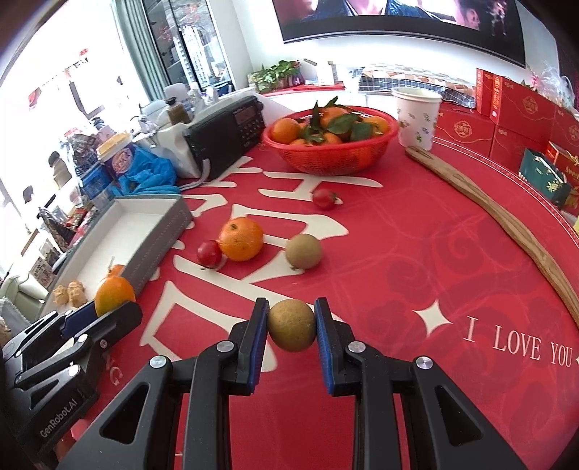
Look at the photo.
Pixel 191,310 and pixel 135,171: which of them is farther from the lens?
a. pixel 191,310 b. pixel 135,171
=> b. pixel 135,171
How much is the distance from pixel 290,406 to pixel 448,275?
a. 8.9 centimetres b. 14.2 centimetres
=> b. 14.2 centimetres
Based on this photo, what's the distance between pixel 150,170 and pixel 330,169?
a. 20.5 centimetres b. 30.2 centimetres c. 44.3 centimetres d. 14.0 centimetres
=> b. 30.2 centimetres
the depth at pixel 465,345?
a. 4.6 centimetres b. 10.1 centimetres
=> b. 10.1 centimetres
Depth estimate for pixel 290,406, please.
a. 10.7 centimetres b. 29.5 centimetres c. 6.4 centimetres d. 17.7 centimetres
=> a. 10.7 centimetres
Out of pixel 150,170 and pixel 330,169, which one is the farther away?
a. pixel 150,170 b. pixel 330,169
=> a. pixel 150,170
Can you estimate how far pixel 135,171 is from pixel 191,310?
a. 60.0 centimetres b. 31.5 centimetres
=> b. 31.5 centimetres
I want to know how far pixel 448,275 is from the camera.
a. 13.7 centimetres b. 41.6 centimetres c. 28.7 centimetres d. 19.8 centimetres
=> a. 13.7 centimetres
